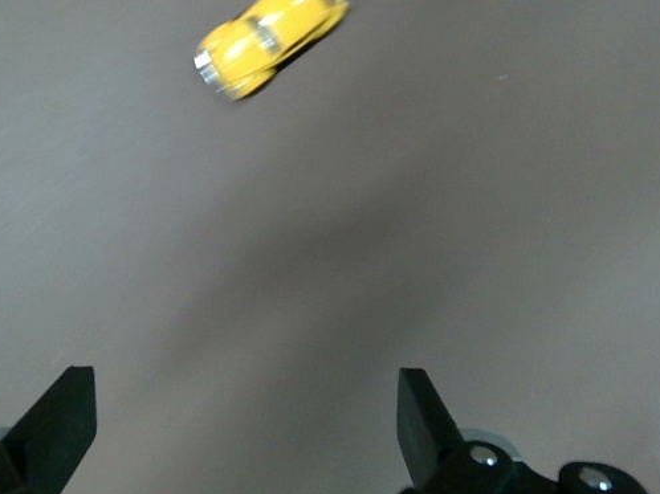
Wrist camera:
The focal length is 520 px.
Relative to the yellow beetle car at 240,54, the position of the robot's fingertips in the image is lower.
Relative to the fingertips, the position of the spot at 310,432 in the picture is lower.
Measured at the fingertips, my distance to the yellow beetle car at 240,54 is 228 millimeters.
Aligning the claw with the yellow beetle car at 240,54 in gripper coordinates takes 17 millimeters left and 132 millimeters up.
